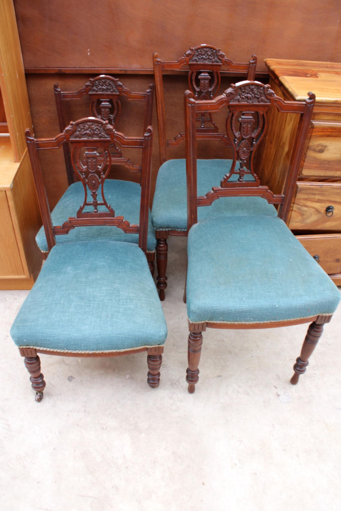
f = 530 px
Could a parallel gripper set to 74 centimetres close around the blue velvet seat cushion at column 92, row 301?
Yes

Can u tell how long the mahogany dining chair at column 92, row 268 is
78 centimetres

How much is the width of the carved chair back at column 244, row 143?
43 centimetres

